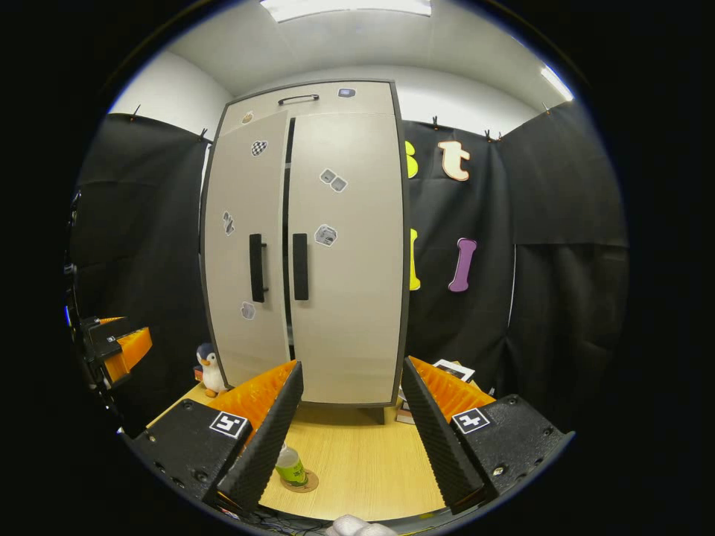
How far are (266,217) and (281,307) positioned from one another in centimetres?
23.3

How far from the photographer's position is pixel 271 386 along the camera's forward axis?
10.5 cm

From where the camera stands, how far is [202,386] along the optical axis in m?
0.586

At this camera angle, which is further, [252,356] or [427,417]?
[252,356]

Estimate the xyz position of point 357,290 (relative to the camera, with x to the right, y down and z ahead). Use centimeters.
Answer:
(0.1, 5.4, 47.2)

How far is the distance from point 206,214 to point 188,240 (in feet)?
2.042

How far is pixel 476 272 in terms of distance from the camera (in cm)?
105.9

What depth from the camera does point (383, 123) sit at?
440 mm

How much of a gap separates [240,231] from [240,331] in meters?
0.279

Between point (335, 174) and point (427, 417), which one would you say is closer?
point (427, 417)

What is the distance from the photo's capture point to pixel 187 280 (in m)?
0.882

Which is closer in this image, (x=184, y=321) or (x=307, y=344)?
(x=307, y=344)

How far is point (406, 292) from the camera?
478 millimetres

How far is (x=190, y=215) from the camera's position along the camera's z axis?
2.884 ft

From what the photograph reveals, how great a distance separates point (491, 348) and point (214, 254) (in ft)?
4.727

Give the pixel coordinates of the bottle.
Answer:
(290,467)

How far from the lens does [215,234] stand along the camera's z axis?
18.60 inches

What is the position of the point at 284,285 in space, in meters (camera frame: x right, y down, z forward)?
(-0.159, 0.042, 0.473)
